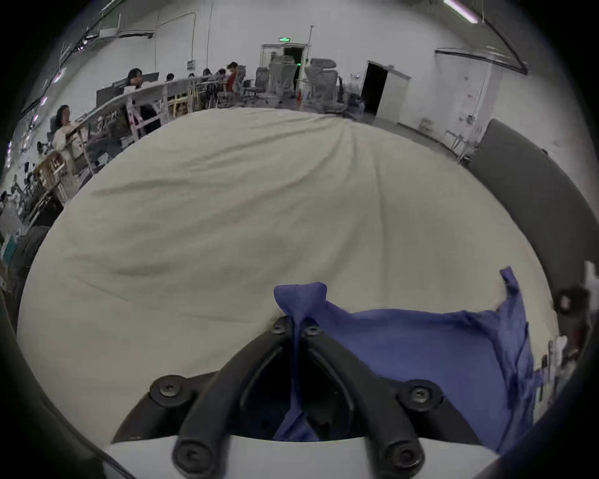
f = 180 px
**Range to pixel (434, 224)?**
Depth: 32.5cm.

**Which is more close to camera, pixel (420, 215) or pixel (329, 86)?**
I'd say pixel (420, 215).

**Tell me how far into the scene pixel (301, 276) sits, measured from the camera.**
That's 20.5cm.

